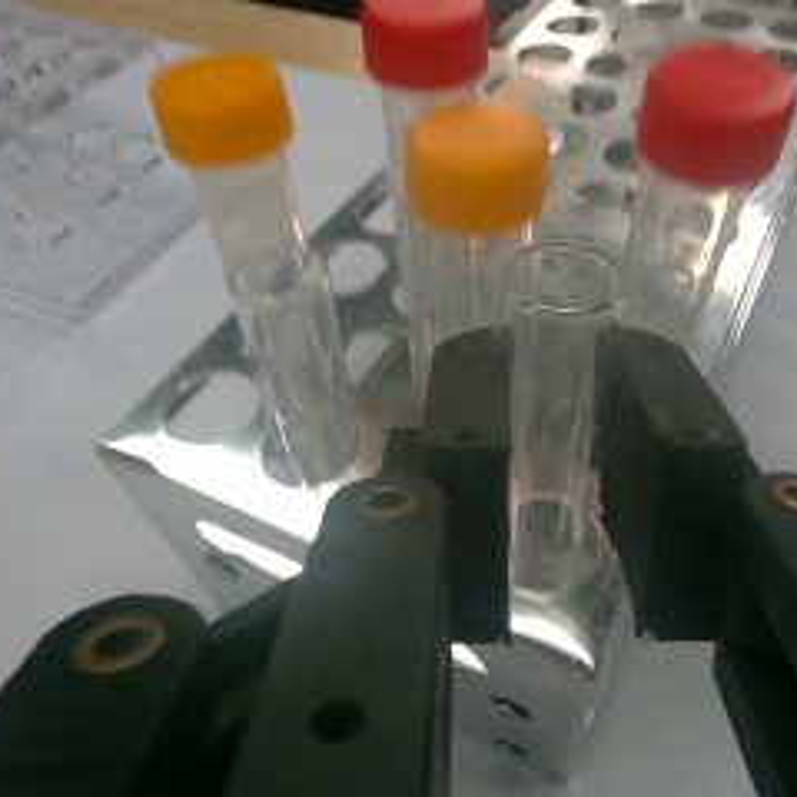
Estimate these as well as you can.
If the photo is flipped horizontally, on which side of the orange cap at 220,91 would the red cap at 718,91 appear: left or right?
left
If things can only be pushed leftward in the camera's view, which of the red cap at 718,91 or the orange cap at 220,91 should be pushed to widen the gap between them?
the orange cap
